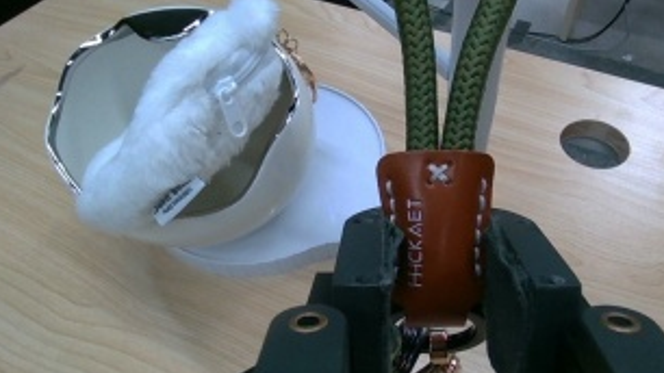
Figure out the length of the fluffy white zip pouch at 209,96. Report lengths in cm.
In real life, the fluffy white zip pouch at 209,96 is about 12 cm long.
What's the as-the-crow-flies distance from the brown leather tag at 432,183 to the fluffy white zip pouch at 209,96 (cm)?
In the real scene, the brown leather tag at 432,183 and the fluffy white zip pouch at 209,96 are separated by 14 cm, point to point.
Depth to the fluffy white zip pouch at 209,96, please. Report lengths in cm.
From the lens, the fluffy white zip pouch at 209,96 is about 19 cm away.
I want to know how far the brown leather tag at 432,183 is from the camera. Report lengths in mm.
Relative to the camera, the brown leather tag at 432,183 sits at a depth of 89 mm.
